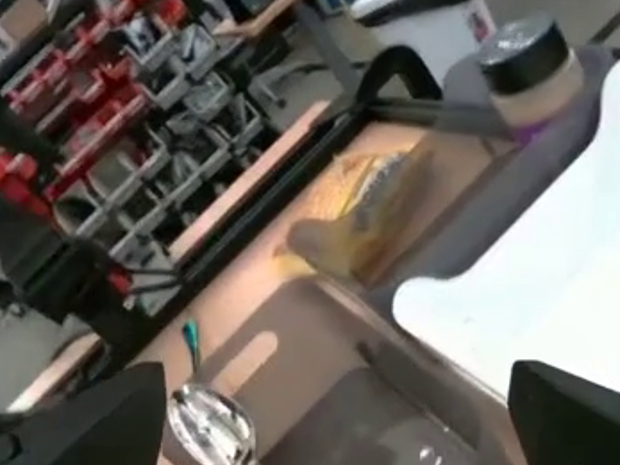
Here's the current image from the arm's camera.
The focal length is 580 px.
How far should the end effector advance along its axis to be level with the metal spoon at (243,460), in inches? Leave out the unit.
7
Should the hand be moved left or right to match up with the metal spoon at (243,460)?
left
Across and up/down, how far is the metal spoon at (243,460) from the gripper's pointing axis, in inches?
left 1; down 6
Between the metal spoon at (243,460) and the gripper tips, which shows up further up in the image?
the gripper tips
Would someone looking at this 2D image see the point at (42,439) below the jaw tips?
yes
